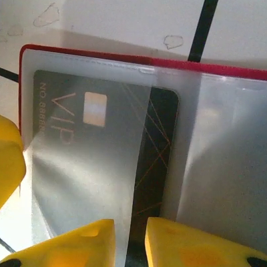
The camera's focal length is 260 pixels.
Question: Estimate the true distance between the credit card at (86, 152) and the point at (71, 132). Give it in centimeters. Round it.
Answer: 1 centimeter

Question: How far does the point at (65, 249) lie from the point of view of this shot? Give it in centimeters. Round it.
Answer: 7 centimeters

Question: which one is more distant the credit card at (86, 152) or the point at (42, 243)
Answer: the credit card at (86, 152)

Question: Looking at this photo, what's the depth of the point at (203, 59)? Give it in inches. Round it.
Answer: 3 inches

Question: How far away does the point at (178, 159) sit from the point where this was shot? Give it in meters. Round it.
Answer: 0.08 meters

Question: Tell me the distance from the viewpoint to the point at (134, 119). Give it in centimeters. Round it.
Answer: 8 centimeters

